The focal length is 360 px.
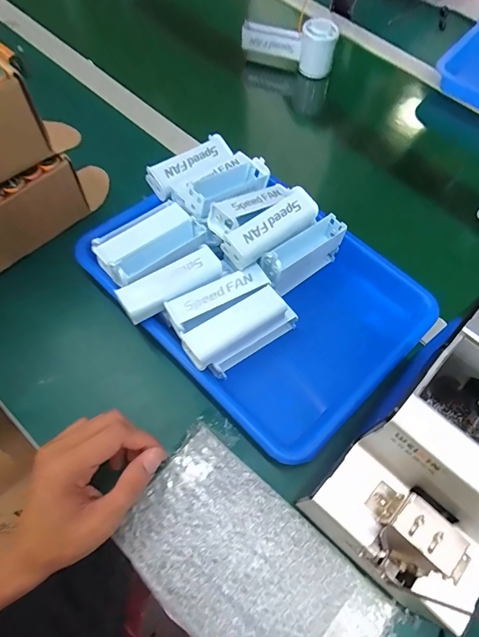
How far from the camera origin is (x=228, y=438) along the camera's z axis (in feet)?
1.101

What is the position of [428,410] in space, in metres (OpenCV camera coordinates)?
(0.114, 0.056, 0.206)

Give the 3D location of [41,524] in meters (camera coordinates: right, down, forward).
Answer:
(-0.144, 0.153, 0.259)

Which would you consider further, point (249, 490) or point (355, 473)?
point (249, 490)

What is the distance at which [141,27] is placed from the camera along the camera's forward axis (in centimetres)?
103.8

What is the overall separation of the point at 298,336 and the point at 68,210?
0.294 meters

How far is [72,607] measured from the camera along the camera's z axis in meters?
0.437

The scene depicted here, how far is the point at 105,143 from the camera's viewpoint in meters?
0.648

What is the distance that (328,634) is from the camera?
0.254 meters

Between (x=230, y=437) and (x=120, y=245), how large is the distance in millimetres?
218

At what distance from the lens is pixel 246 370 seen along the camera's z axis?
376 millimetres

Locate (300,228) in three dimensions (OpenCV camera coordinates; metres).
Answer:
(0.065, -0.089, 0.388)

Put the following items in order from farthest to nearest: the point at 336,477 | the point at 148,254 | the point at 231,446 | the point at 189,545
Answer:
the point at 148,254
the point at 231,446
the point at 189,545
the point at 336,477

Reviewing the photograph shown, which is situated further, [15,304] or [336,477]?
[15,304]

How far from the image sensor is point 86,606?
1.446ft

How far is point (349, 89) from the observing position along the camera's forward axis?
103.1cm

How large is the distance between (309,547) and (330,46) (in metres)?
0.686

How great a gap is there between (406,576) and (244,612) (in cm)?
13.1

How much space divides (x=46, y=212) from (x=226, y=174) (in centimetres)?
19.8

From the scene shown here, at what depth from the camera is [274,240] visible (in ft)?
1.224

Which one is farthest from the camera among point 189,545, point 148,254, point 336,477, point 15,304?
point 15,304

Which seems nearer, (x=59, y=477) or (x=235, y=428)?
(x=59, y=477)

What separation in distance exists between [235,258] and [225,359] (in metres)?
0.100
